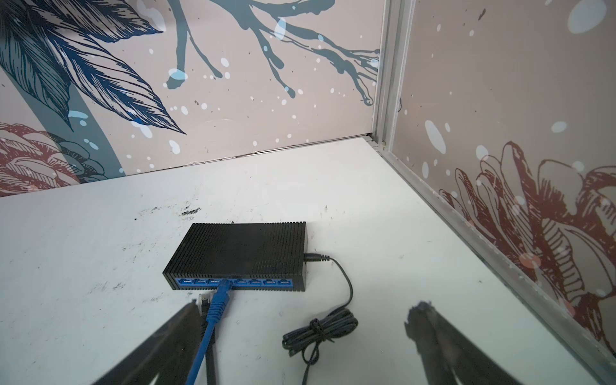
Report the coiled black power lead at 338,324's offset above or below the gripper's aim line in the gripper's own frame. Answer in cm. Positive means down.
8.4

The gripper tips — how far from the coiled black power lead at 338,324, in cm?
10.2

